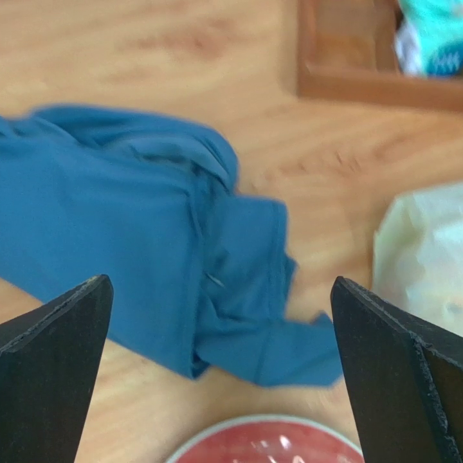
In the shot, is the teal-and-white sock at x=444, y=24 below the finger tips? No.
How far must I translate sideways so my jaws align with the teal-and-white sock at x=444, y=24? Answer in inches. Around 8.6 inches right.
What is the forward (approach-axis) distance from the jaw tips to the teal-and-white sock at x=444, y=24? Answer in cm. About 34.6 centimeters, forward only.
